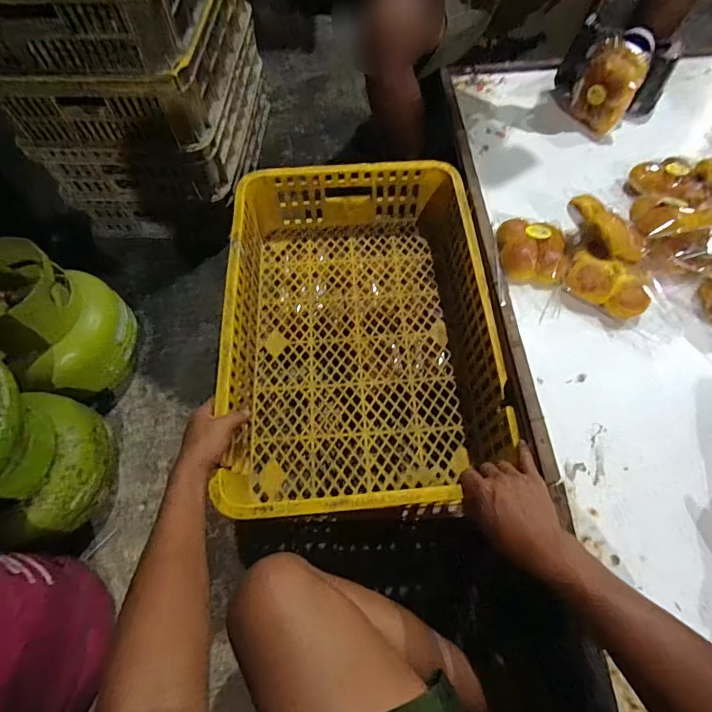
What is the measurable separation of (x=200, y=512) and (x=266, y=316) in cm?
42.6

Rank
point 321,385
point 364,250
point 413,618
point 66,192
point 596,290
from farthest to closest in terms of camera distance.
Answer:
point 66,192 → point 364,250 → point 321,385 → point 596,290 → point 413,618

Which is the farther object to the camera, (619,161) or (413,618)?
(619,161)

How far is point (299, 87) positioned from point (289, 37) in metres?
0.299

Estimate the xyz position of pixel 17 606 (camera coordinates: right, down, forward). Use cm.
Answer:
(-43.5, 32.1, 52.7)

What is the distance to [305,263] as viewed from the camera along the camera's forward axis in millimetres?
849

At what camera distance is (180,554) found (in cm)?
39.9

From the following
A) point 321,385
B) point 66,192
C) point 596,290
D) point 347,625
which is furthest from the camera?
point 66,192

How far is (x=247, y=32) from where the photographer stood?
1086 millimetres

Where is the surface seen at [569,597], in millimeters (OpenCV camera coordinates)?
(203, 230, 392)

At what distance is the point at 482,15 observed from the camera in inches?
35.53

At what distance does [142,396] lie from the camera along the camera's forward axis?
893mm

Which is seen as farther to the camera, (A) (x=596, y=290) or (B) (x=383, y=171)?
(B) (x=383, y=171)

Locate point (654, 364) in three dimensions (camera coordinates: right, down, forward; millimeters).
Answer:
(426, 12, 585)

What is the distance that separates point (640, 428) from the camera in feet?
1.783

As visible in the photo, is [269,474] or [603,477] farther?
[269,474]

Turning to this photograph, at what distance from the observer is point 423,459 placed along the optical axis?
66.4cm

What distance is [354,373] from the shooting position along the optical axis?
0.739 m

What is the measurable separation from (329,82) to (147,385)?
45.92 inches

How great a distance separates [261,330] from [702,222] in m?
0.711

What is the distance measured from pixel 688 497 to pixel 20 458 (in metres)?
0.896

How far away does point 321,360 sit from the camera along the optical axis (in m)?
0.749

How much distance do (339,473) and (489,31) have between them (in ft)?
3.364
